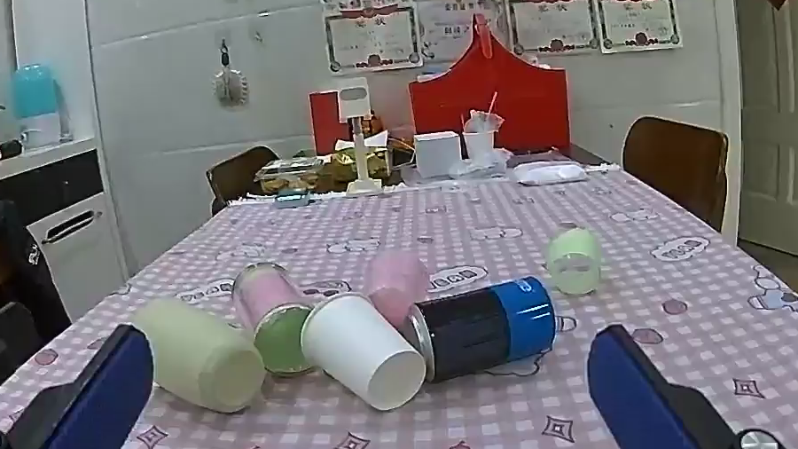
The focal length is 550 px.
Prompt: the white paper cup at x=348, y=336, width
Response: roughly 5.9 centimetres

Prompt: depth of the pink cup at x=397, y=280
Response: roughly 51.7 centimetres

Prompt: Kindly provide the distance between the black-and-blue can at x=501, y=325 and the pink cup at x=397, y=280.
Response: roughly 13.3 centimetres

